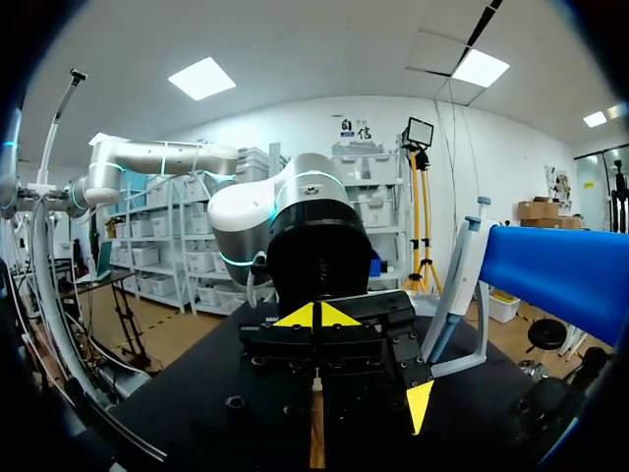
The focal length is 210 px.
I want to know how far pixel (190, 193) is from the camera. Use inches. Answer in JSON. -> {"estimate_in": 77.9}
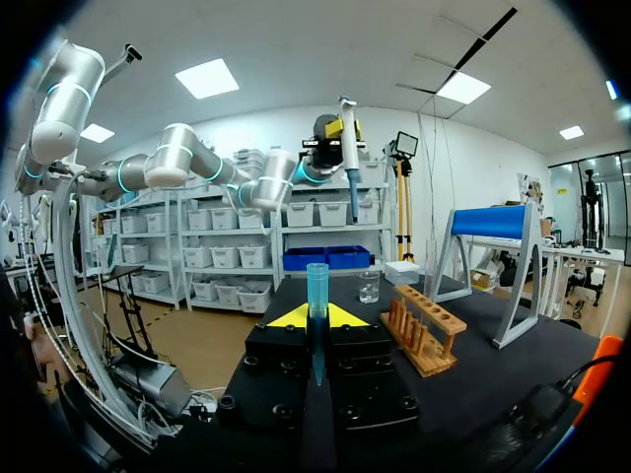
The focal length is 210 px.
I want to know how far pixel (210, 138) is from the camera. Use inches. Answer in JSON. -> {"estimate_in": 98.9}
